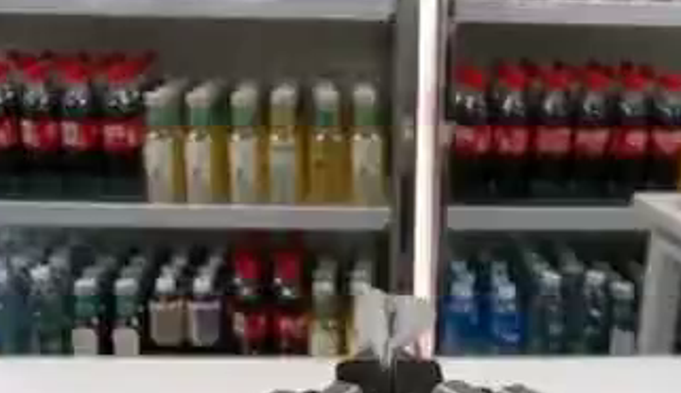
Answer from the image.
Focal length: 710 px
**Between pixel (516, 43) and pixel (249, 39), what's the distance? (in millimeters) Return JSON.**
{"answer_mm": 570}

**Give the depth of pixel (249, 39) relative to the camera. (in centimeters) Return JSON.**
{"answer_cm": 152.7}

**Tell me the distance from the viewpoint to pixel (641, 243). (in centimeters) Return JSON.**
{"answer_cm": 140.8}

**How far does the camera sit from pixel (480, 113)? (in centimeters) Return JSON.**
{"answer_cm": 122.6}

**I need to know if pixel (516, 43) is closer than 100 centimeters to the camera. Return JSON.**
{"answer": false}

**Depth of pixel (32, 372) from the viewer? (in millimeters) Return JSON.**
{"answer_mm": 467}

